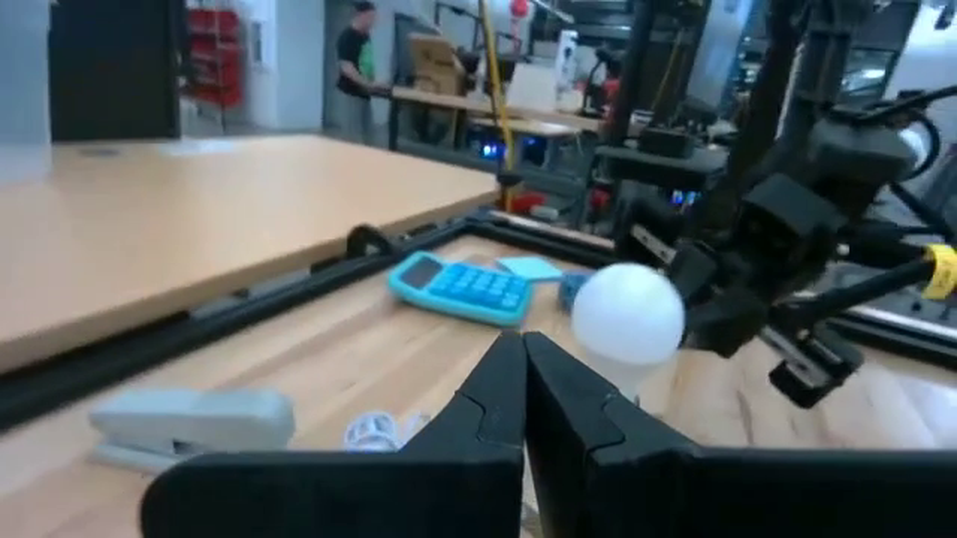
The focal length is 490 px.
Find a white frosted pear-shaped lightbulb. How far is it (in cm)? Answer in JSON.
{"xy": [630, 307], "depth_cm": 23.7}
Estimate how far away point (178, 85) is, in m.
1.11
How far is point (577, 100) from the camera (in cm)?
253.9
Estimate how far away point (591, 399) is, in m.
0.07
